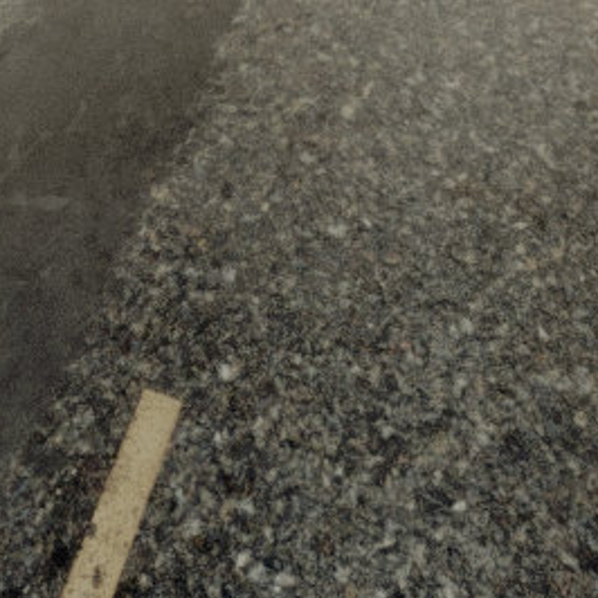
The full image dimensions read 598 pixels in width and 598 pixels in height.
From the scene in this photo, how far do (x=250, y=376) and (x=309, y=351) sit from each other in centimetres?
30

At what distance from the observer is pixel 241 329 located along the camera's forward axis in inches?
133

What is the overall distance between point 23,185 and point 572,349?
278cm

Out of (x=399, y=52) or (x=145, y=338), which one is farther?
(x=399, y=52)

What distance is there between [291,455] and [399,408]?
0.52m

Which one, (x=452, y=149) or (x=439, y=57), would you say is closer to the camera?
(x=452, y=149)

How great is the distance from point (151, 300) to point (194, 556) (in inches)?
43.3

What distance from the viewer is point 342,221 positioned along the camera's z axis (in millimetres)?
3788

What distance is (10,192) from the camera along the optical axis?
11.8 ft

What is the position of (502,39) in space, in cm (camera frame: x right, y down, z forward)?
(131, -172, 477)

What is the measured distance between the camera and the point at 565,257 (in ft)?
12.8

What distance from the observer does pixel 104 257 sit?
3462 mm

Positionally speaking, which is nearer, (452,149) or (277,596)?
(277,596)

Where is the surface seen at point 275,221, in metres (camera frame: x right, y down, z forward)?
(-0.14, -0.41, 3.72)

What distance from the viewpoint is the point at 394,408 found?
130 inches

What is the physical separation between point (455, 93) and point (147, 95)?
73.3 inches

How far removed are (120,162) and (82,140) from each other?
0.28m

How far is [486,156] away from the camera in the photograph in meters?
4.18

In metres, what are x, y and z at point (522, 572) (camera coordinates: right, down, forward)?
(0.78, 0.96, 3.08)

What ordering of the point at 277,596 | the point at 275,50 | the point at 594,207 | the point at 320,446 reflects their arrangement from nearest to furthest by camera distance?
the point at 277,596 < the point at 320,446 < the point at 594,207 < the point at 275,50

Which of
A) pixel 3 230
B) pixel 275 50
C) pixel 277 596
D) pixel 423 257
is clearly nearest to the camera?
pixel 277 596

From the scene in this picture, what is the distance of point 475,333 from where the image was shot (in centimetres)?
357

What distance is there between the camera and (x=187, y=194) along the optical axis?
3.73 m
